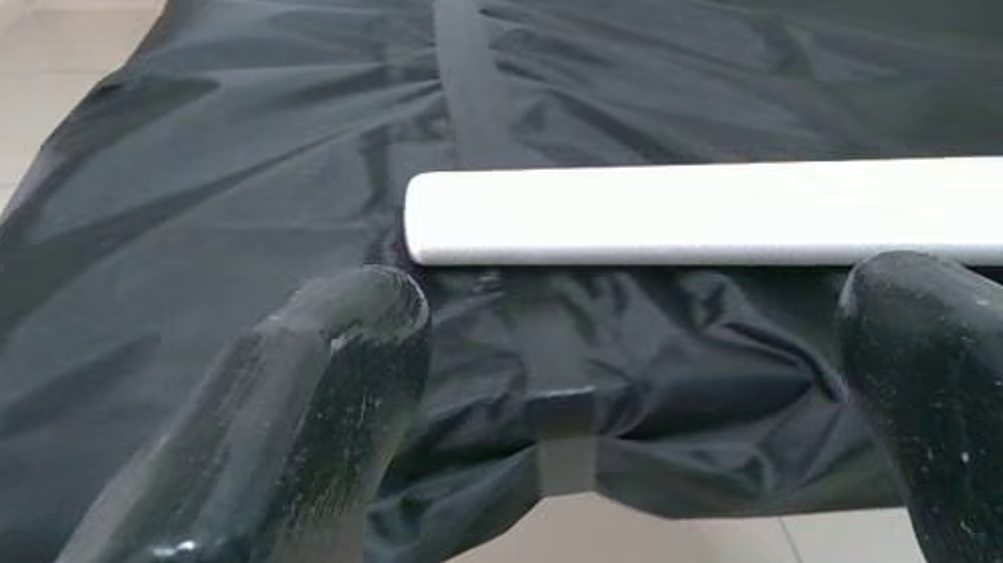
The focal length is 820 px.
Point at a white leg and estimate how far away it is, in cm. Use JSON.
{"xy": [800, 212], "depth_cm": 20.6}
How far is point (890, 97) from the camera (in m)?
0.304
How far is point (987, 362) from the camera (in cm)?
7.1
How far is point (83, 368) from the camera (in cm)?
18.7
